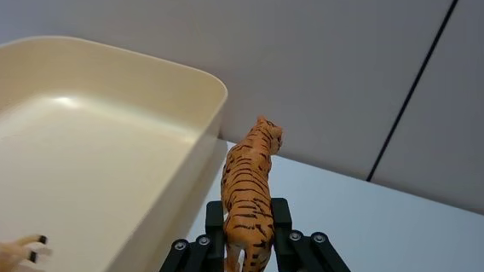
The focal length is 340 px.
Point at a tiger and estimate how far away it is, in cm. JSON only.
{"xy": [249, 188], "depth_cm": 16.4}
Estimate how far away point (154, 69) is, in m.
0.38
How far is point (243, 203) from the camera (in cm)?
15.8
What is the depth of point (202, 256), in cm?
14.1
